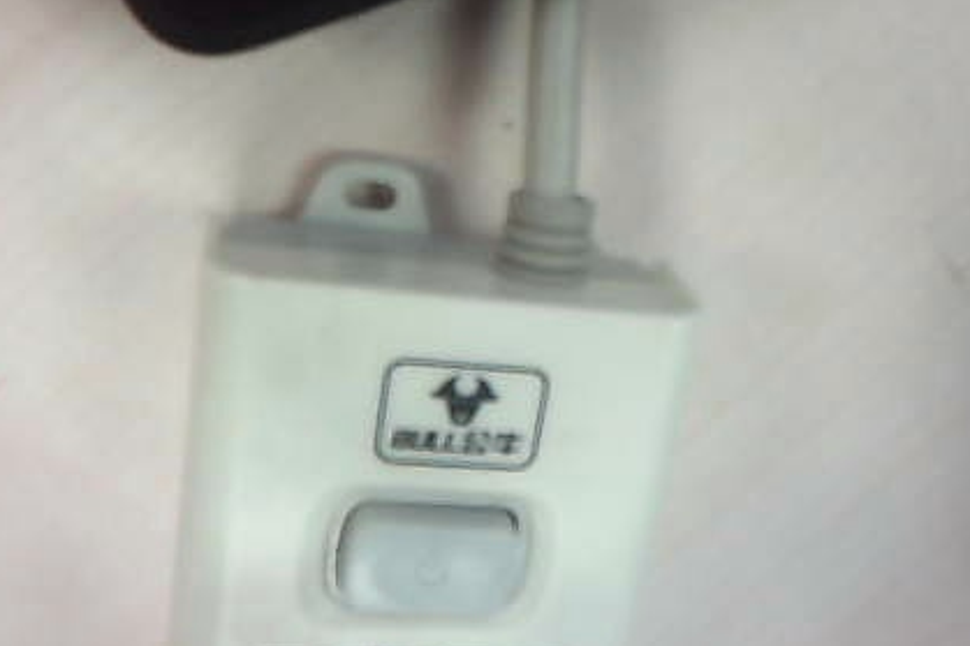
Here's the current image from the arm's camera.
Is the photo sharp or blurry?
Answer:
Somewhat blurry
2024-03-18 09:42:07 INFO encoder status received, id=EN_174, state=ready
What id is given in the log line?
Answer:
EN_174
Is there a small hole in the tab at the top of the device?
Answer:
Yes, there is
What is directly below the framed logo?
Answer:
A pale rocker switch
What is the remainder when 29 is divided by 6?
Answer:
The remainder is 5.
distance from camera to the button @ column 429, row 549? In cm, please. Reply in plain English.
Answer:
Roughly 12.1 centimetres.
